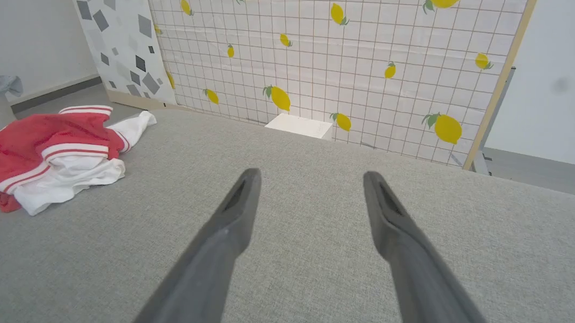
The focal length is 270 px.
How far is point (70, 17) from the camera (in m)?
1.547
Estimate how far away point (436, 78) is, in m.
0.763
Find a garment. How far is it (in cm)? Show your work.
Pixel: (48, 157)
Endpoints: (45, 114), (77, 193)
Size in the image = sqrt((77 - 45)**2 + (193 - 114)**2) = 85 px
Actual size ~ 10.6 cm
Distance from the camera = focal length * actual size / size in the image = 270 * 10.6 / 85 = 33.7 cm
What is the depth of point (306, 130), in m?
0.936
